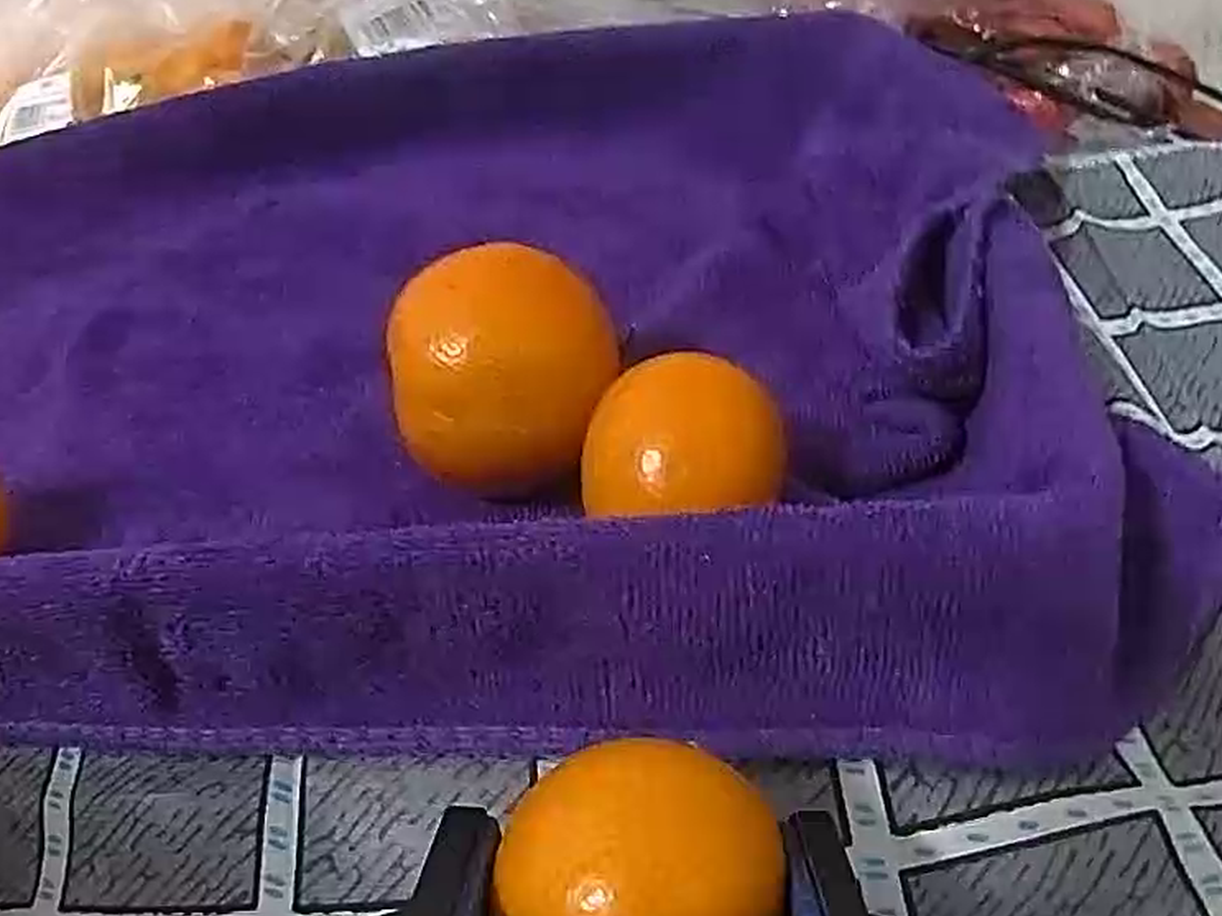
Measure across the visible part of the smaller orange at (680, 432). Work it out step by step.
Real size ≈ 2.9 cm
Edge pixels: (586, 437), (781, 427)
Apparent size = √((781 - 586)² + (437 - 427)²) = 195 px
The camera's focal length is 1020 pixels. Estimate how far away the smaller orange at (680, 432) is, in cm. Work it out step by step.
Depth = focal length · real size / apparent size = 1020 · 2.9 / 195 = 15.2 cm
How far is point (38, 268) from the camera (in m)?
0.264
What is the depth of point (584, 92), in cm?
26.3
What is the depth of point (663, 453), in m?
0.146
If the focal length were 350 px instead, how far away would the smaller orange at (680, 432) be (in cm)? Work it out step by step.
Depth = focal length · real size / apparent size = 350 · 2.9 / 195 = 5.2 cm
